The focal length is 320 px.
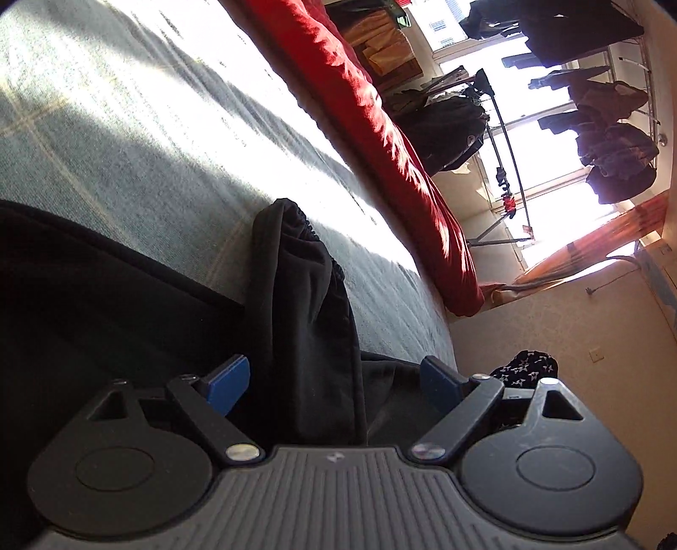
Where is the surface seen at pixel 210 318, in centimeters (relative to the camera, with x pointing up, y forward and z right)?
(-1.9, 17.0, -7.1)

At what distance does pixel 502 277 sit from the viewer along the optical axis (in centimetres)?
224.4

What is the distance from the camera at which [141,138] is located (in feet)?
0.545

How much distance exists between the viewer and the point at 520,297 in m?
1.980

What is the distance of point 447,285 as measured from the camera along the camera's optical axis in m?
1.047

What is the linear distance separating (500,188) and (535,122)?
2.357 ft

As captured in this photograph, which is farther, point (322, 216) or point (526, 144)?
point (526, 144)

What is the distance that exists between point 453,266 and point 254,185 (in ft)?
2.861

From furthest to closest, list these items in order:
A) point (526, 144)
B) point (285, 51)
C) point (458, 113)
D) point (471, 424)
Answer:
point (526, 144) > point (458, 113) > point (285, 51) > point (471, 424)

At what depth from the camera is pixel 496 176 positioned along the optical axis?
232.3 cm

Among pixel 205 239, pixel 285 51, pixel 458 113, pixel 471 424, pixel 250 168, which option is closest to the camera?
pixel 471 424

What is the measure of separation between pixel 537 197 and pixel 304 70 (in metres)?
2.947

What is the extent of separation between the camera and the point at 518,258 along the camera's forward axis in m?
2.236

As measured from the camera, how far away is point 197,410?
7.5cm

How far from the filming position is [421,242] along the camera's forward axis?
900mm

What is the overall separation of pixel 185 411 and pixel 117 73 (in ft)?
0.781

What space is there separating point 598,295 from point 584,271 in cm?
23.3

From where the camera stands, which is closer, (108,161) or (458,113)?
(108,161)

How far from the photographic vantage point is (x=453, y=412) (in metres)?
0.075

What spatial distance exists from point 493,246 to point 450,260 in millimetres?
1809

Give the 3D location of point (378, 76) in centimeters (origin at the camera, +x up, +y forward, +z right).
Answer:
(119.2, 149.9, 25.2)

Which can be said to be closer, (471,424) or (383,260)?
(471,424)

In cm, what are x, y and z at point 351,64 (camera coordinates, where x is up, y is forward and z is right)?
(54.7, 64.2, 4.2)
